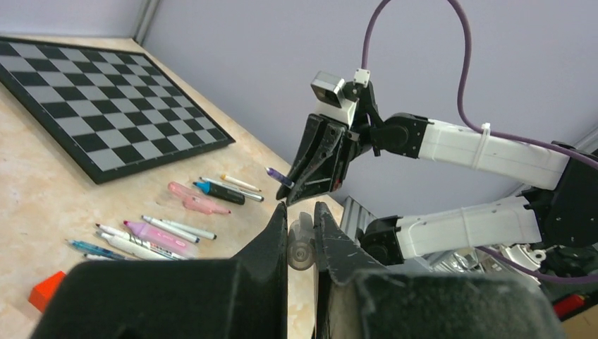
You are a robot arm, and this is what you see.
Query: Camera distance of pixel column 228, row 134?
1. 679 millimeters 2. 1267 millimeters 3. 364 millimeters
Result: 1
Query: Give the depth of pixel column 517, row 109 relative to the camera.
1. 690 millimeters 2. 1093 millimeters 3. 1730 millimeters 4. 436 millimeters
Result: 1
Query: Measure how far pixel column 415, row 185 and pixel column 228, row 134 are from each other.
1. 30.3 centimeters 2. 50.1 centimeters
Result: 2
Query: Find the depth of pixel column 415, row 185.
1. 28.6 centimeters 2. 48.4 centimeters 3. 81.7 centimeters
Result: 3
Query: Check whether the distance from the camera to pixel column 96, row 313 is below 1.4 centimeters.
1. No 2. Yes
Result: 1
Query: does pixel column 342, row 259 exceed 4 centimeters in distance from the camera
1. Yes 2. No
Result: 1
